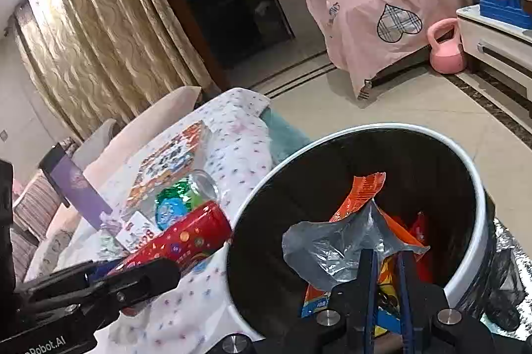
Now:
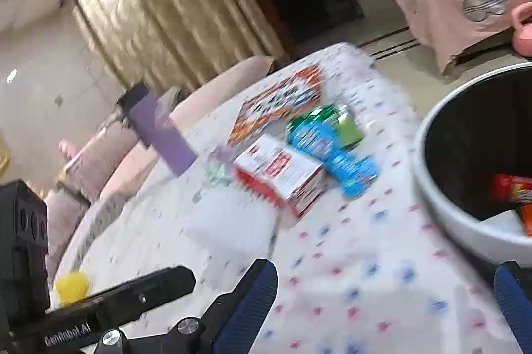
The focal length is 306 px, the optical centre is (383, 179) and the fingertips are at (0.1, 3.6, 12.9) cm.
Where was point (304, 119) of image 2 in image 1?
[170, 192]
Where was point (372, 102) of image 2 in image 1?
[231, 168]
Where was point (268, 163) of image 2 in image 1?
[139, 239]
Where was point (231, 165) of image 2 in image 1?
[116, 238]
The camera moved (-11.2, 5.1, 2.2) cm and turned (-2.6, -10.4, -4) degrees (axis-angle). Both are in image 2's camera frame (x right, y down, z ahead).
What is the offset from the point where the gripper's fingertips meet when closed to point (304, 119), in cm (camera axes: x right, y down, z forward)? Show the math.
Match in image 1: (170, 192)
Lens distortion: too large to triangulate
Estimated depth ≈ 32.0 cm
Right of the camera ≈ -8.5 cm
Down from the camera ≈ -6.5 cm
Offset = (right, down, depth) - fingertips = (-8.5, -6.5, 32.0) - (0.1, 3.6, 12.9) = (-8.6, -10.1, 19.1) cm
Between the fingers? no
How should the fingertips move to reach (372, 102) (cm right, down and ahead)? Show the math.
Match in image 1: (231, 168)
Lens distortion: too large to triangulate
Estimated depth ≈ 36.5 cm
Right of the camera = (x - centre x) · depth / focal length = (372 - 383) · 36.5 / 306 = -1.3 cm
Down from the camera = (y - centre y) · depth / focal length = (102 - 179) · 36.5 / 306 = -9.2 cm
Offset = (right, down, depth) - fingertips = (-1.3, -9.2, 36.5) - (0.1, 3.6, 12.9) = (-1.4, -12.8, 23.6) cm
Between the fingers? no
